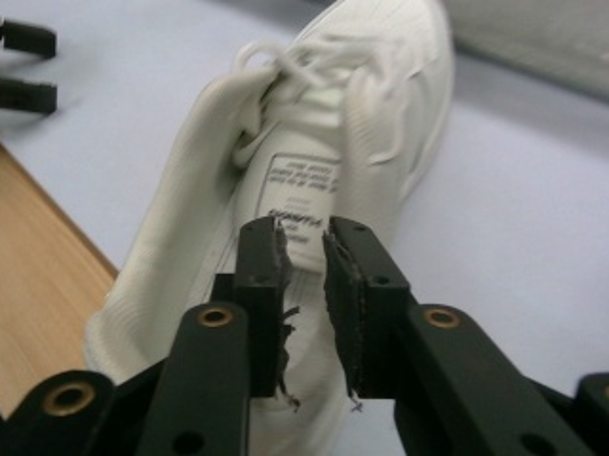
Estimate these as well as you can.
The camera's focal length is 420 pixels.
- What's the distance to the point at column 236, row 354 from the camera position? Round it.
- The camera is 6cm from the point at column 236, row 354.
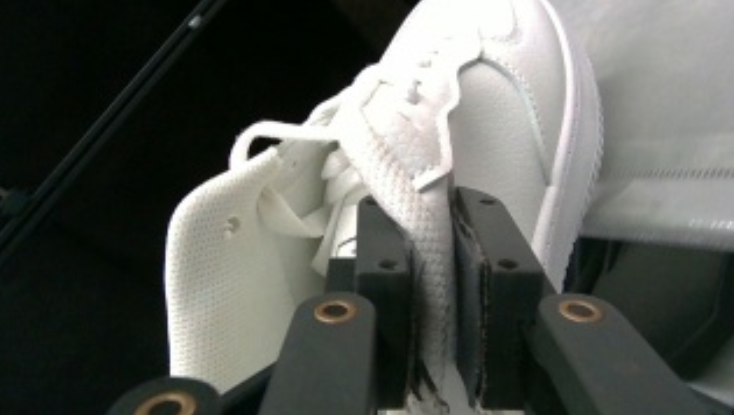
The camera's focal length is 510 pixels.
- What's the distance to the point at column 17, row 197 from the camera position? Round it.
- The camera is 98cm from the point at column 17, row 197.
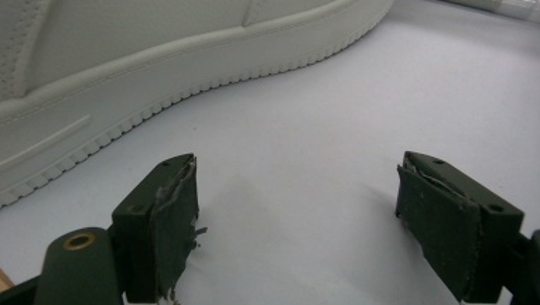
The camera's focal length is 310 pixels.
- What's the distance to the point at column 505, row 192 from the camera position? Round it.
- The camera is 11cm from the point at column 505, row 192.
